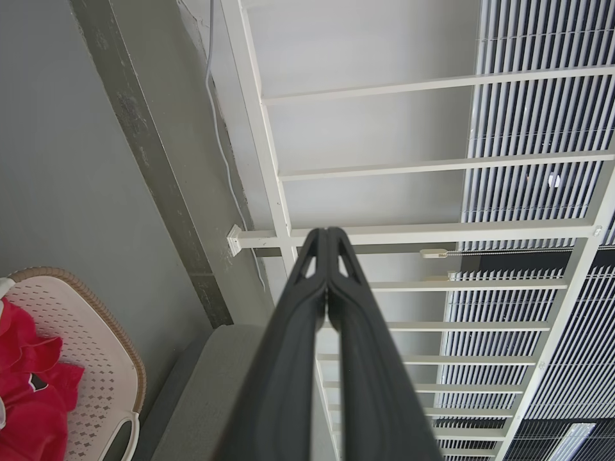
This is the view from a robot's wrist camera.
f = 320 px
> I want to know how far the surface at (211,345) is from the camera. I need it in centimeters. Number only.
72.1
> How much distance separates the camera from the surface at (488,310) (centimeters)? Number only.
103.2
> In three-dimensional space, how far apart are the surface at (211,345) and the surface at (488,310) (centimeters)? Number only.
87.7
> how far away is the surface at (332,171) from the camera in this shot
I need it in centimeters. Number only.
78.0
